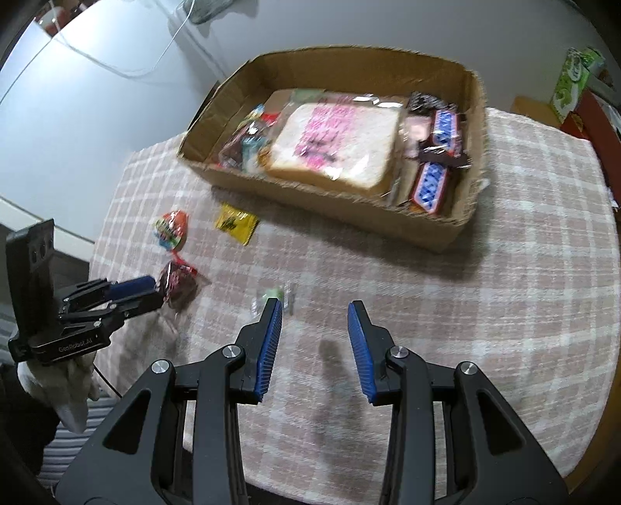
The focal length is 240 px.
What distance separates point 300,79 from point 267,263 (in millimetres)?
223

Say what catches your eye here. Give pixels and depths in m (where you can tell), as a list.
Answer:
- small green candy (272, 294)
- green carton (574, 80)
- packet (180, 281): 0.213 m
- cardboard box (329, 206)

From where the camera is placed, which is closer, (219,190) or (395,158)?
(395,158)

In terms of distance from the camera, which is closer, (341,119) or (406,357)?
(406,357)

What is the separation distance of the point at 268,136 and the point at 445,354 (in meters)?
0.223

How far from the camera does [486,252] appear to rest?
0.149 m

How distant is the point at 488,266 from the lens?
0.479 feet

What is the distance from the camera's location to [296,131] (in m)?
0.181

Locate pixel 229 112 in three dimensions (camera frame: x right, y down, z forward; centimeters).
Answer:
(-9.7, -15.7, 23.8)

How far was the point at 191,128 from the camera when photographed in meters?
0.207

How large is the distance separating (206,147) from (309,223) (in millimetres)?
147

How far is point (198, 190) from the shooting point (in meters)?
0.263

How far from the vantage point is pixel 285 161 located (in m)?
0.183

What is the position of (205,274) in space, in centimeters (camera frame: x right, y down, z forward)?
(-10.6, 2.9, 22.2)

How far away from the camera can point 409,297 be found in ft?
0.527

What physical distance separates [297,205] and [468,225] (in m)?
0.141

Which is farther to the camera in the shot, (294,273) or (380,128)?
(294,273)

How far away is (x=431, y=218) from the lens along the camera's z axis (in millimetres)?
110
